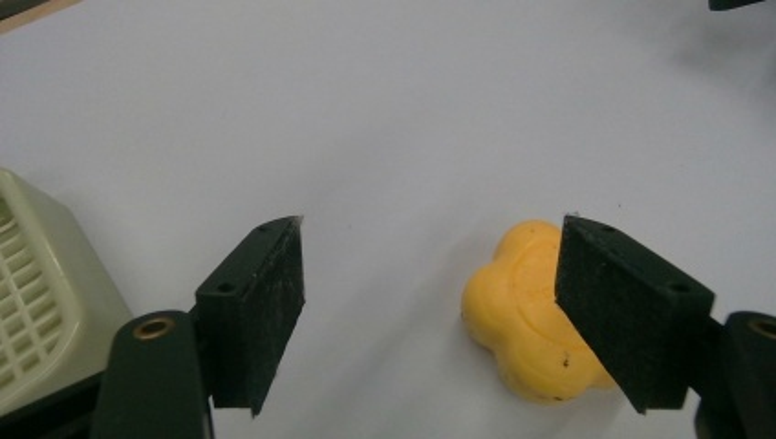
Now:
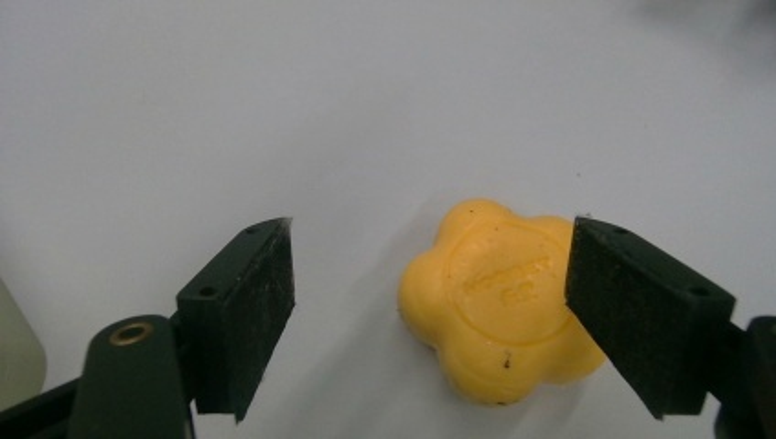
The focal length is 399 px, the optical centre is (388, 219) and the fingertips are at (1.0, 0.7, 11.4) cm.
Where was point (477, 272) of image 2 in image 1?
[539, 283]
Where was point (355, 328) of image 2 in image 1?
[417, 328]
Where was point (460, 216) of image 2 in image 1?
[520, 235]
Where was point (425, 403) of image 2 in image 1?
[481, 398]
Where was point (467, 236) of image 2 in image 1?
[529, 252]
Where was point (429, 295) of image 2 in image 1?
[495, 300]
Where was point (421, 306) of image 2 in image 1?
[487, 309]
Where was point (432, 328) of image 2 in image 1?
[497, 329]
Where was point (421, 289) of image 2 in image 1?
[487, 295]
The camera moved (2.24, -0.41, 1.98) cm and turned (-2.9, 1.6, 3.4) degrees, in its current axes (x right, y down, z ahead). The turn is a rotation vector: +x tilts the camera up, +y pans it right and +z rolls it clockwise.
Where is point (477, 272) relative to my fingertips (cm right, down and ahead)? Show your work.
Match in image 1: (539, 283)
Lens distortion: small
Corrected for the turn = (539, 283) rotated by (2.9, -1.6, -3.4) degrees = (528, 253)
Parallax in x = 528 - 477 = 51 px
Pixels from centre = 528 - 388 = 140 px
Depth = (focal length * move right - pixels from centre * move ahead) / parallax = (399 * 2.24 - 140 * 1.98) / 51 = (893.76 - 277.2) / 51 = 616.56 / 51 = 12.1 cm
Right of the camera = (x - centre x) * depth / focal length = (477 - 388) * 12.1 / 399 = 2.7 cm
Down from the camera = (y - centre y) * depth / focal length = (272 - 219) * 12.1 / 399 = 1.6 cm
From the fingertips = (right, down, depth) - fingertips = (2.7, 1.6, 12.1) - (1.0, 0.7, 11.4) = (1.7, 0.9, 0.7) cm
Between the fingers? maybe
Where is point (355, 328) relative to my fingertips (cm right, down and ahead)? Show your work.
Match in image 1: (417, 328)
Lens distortion: small
Corrected for the turn = (417, 328) rotated by (2.9, -1.6, -3.4) degrees = (411, 305)
Parallax in x = 411 - 355 = 56 px
Pixels from centre = 411 - 388 = 23 px
Depth = (focal length * move right - pixels from centre * move ahead) / parallax = (399 * 2.24 - 23 * 1.98) / 56 = (893.76 - 45.54) / 56 = 848.22 / 56 = 15.1 cm
Right of the camera = (x - centre x) * depth / focal length = (355 - 388) * 15.1 / 399 = -1.2 cm
Down from the camera = (y - centre y) * depth / focal length = (328 - 219) * 15.1 / 399 = 4.1 cm
From the fingertips = (right, down, depth) - fingertips = (-1.2, 4.1, 15.1) - (1.0, 0.7, 11.4) = (-2.2, 3.4, 3.7) cm
Between the fingers? no
